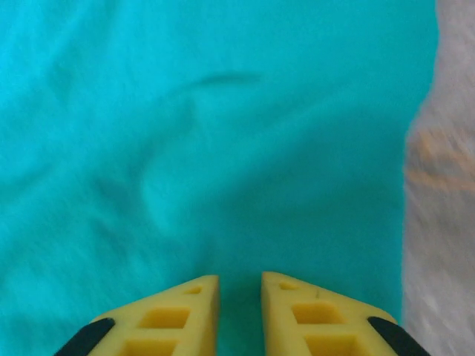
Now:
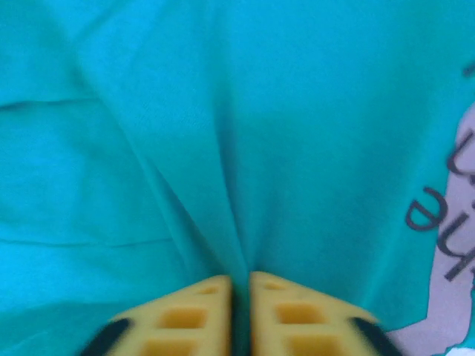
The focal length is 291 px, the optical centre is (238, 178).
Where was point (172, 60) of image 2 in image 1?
out of view
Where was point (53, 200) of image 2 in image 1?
out of view
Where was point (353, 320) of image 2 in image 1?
on the gripper
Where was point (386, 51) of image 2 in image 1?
out of view
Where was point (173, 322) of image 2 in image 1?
on the gripper
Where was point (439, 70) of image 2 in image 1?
out of view
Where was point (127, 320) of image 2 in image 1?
on the gripper
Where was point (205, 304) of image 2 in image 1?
on the gripper
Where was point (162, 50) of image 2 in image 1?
out of view
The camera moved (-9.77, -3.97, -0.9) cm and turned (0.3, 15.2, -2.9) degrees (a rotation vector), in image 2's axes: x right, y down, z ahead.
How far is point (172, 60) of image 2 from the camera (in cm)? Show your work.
Same point in image 1: out of view, so can't triangulate
Depth ≈ 8.9 cm
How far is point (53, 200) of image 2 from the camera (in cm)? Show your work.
Same point in image 1: out of view, so can't triangulate
Depth ≈ 9.4 cm
